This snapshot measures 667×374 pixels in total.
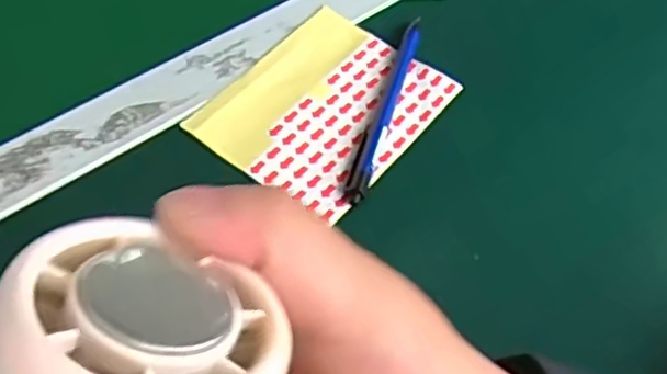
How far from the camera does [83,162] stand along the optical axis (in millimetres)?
373

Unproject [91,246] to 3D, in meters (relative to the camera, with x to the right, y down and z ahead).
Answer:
(-0.050, 0.012, 0.152)

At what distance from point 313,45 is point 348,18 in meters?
0.034

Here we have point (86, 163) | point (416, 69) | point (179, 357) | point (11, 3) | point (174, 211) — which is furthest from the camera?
point (11, 3)

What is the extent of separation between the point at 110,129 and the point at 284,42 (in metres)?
0.110

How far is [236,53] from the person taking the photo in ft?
1.368

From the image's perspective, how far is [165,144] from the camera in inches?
14.99

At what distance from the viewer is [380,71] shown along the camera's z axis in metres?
0.410

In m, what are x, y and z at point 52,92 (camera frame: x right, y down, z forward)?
(-0.309, -0.104, 0.814)

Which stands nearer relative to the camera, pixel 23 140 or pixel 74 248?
pixel 74 248

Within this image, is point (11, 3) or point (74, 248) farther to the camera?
point (11, 3)

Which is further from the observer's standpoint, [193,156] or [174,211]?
[193,156]

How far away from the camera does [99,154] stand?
1.234ft

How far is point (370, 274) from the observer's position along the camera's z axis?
0.178 meters

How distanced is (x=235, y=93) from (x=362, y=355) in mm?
251

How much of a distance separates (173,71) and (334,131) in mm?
98

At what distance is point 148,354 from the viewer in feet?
0.429

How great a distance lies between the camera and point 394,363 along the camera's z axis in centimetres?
17.5

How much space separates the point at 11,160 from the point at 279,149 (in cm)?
13.3

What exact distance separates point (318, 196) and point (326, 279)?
0.196 metres

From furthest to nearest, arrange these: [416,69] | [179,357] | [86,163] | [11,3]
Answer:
[11,3] → [416,69] → [86,163] → [179,357]

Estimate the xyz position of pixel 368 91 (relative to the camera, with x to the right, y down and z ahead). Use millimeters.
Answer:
(19, -53, 402)

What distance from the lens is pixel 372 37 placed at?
0.425m
